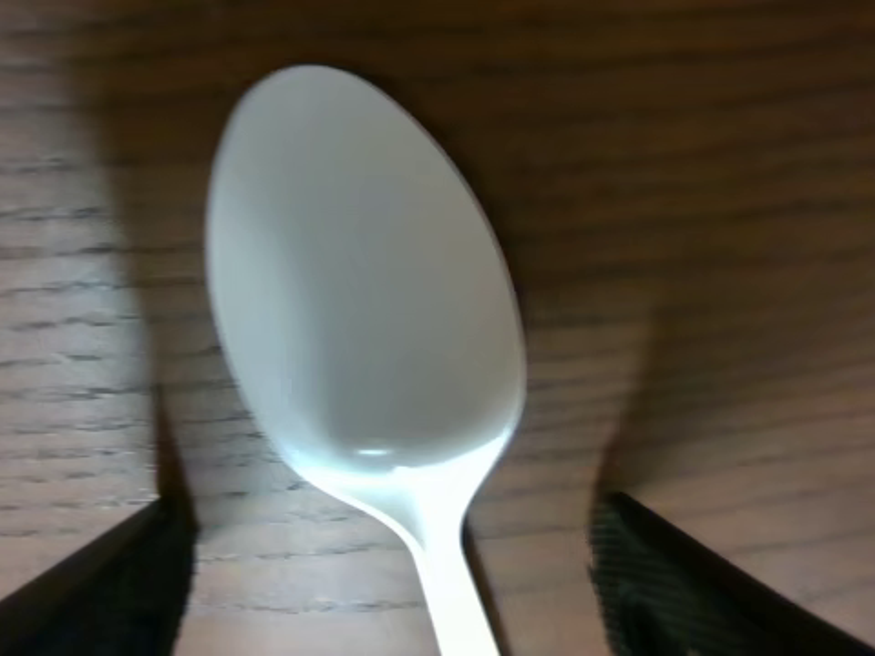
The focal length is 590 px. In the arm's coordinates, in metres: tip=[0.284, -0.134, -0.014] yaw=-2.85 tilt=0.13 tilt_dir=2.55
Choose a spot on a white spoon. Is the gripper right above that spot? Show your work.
White spoon: at (360, 285)
Going straight down, the gripper lands at: (378, 524)
Gap right in the picture ≈ -0.003 m
Gap up in the picture ≈ 0.047 m
Picture right, in the arm's axes = (cos(yaw), sin(yaw)) = (cos(-2.85), sin(-2.85)) = (-0.958, -0.287)
Picture up, in the arm's axes = (-sin(yaw), cos(yaw)) = (0.287, -0.958)
Move = gap right × picture right + gap up × picture up = -0.003 × (-0.958, -0.287) + 0.047 × (0.287, -0.958) = (0.016, -0.044) m
Target = tip + move = (0.284, -0.134) + (0.016, -0.044) = (0.300, -0.178) m
Distance to move = √(0.016² + (-0.044)²) = 0.047 m
Lined up (within 0.02 m)? 0.047 ≥ 0.02, so no
